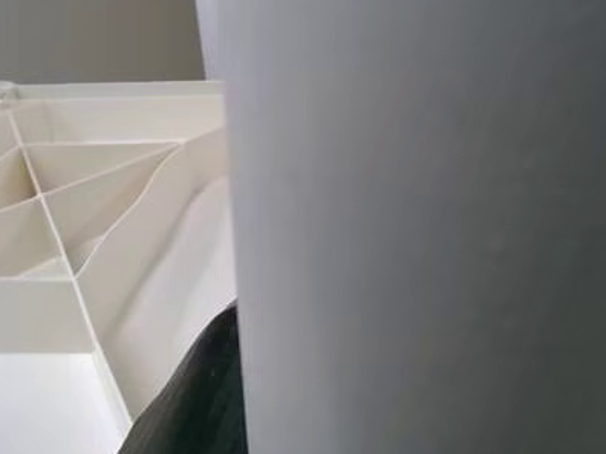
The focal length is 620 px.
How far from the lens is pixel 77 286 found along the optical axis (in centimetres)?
23.1

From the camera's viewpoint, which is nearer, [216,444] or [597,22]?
[597,22]

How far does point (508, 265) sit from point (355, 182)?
0.53 inches

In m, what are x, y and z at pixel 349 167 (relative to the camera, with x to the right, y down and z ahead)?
(0.004, -0.005, 0.048)

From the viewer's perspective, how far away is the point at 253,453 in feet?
0.20

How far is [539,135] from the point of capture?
0.136 feet

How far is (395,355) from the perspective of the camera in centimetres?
5.1

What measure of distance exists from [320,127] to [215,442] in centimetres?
3.4

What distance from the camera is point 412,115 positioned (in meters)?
0.04

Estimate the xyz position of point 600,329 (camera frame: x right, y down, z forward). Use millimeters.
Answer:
(24, 8, 47)

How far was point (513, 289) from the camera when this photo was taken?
0.05 m

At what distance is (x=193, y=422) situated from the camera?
6.4 cm

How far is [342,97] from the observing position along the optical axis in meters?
0.05

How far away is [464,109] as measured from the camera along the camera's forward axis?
4.3 cm

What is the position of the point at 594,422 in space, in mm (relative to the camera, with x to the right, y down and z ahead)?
(25, 17, 51)

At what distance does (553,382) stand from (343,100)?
29mm

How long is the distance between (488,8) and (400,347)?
0.03 metres

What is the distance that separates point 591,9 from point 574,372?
28 mm
